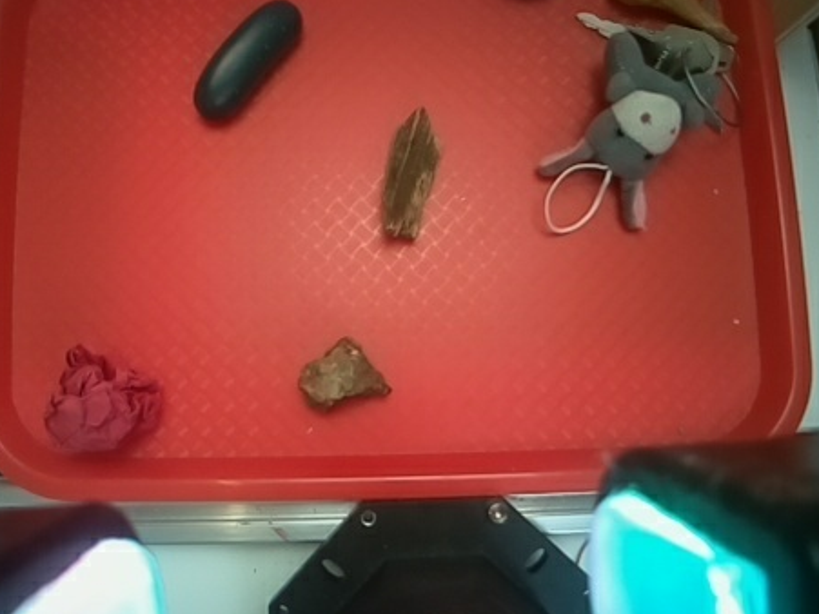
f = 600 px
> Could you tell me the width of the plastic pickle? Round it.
3cm
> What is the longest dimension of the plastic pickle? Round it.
7cm
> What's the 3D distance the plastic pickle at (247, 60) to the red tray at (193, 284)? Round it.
11cm
